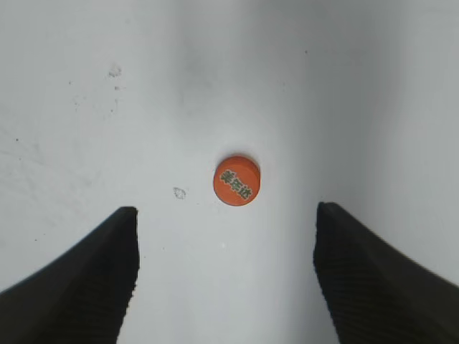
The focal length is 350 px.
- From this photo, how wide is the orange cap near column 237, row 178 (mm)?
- ~28 millimeters
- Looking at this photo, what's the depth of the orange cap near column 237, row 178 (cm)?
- ~21.2 centimeters
